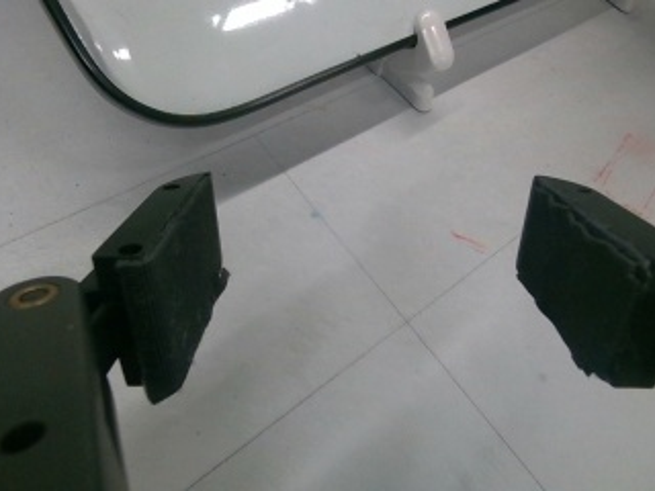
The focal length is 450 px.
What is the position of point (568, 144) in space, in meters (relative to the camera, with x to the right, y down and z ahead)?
(0.110, -0.046, 0.198)

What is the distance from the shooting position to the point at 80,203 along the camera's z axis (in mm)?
152

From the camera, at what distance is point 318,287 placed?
148mm

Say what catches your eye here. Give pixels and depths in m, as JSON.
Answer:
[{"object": "clip", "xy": [432, 39], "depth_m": 0.167}]

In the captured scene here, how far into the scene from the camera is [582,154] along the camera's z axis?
7.72 inches

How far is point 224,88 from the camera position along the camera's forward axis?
0.451 feet

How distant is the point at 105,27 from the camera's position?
12.0cm

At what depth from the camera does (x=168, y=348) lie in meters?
0.078

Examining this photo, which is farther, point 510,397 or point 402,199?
point 402,199

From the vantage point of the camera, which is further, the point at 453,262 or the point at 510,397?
the point at 453,262

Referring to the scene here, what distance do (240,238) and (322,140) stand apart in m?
0.055

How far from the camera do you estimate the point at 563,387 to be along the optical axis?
142mm

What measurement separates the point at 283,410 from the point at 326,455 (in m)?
0.017

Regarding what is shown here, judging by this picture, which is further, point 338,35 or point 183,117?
point 338,35

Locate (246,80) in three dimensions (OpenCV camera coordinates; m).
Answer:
(-0.025, -0.052, 0.141)

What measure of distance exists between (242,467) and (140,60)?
0.115 metres

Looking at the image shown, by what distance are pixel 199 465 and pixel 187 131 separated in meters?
0.117

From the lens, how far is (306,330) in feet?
0.461
